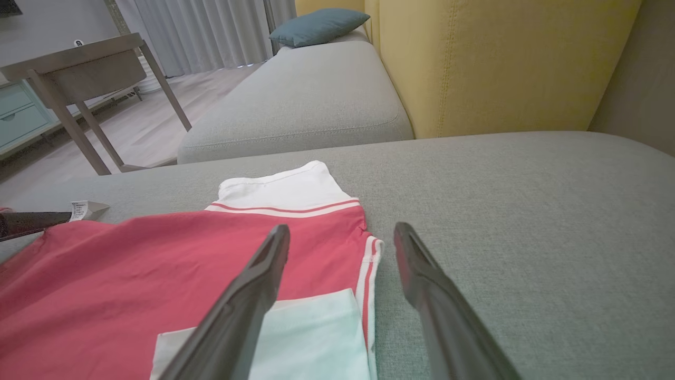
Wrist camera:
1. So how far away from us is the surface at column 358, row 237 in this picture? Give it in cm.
Its depth is about 21.7 centimetres.
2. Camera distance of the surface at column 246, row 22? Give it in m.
It's 3.118 metres away.
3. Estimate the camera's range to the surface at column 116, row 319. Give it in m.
I'd estimate 0.194 metres.
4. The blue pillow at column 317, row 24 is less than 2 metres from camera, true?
Yes
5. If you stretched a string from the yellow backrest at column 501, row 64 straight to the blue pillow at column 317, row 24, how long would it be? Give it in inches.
Roughly 53.2 inches in a straight line.
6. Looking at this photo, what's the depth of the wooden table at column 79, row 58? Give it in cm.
Looks like 76.4 centimetres.
